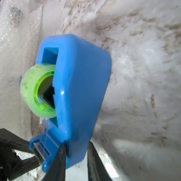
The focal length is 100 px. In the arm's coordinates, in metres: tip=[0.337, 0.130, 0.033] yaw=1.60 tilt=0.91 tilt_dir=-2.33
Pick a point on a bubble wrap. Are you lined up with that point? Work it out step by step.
Bubble wrap: at (7, 62)
Where the gripper would land, going straight down: (77, 147)
Error right in the image ≈ -0.145 m
Error up in the image ≈ 0.106 m
Image right, in the arm's axes = (cos(yaw), sin(yaw)) = (cos(1.60), sin(1.60)) = (-0.029, 1.000)
Image up, in the arm's axes = (-sin(yaw), cos(yaw)) = (-1.000, -0.029)
Move = error right × image right + error up × image up = -0.145 × (-0.029, 1.000) + 0.106 × (-1.000, -0.029) = (-0.102, -0.148) m
Goal = tip + move = (0.337, 0.130) + (-0.102, -0.148) = (0.235, -0.018) m
Length of the move = √((-0.102)² + (-0.148)²) = 0.180 m
Lined up (within 0.02 m)? 0.180 ≥ 0.02, so no
